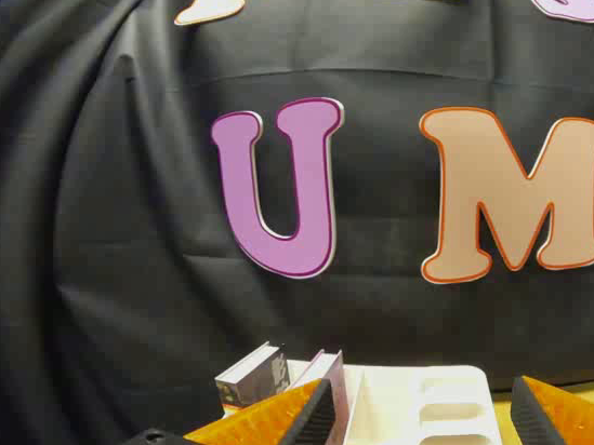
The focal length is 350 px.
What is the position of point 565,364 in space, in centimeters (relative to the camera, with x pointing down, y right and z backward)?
(33.0, 49.4, -47.0)

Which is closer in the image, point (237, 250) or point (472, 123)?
point (472, 123)

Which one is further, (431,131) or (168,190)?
(168,190)

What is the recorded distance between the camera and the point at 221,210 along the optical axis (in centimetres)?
64.2

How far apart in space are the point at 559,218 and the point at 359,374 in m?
0.444

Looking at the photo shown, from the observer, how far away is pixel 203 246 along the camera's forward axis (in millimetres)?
653

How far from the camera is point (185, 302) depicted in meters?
0.679

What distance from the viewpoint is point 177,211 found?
659 mm

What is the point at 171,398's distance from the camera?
2.143ft

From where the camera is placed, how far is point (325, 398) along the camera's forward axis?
0.131 m

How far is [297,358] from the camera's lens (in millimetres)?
643

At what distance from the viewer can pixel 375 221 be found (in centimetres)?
54.4

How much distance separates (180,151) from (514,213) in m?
0.634

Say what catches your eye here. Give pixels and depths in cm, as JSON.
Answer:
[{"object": "white bookshelf", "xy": [425, 444], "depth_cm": 29.6}]

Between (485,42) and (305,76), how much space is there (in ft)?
1.140

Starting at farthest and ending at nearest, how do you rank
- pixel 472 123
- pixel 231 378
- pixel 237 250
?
pixel 237 250 → pixel 472 123 → pixel 231 378

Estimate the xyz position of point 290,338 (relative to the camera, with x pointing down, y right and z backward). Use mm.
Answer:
(250, -25, -639)

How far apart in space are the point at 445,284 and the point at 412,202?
0.164m
